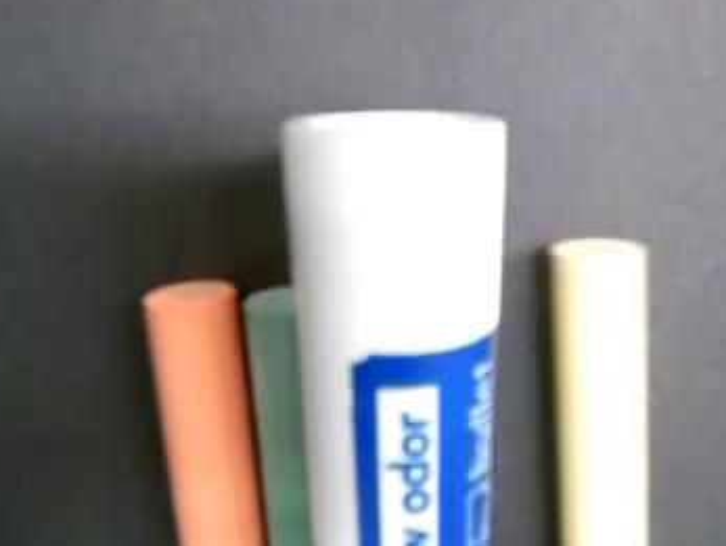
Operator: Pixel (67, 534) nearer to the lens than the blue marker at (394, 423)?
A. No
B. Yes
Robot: A
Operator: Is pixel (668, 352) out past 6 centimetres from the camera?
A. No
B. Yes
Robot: B
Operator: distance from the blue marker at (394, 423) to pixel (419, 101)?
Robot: 3.3 centimetres.
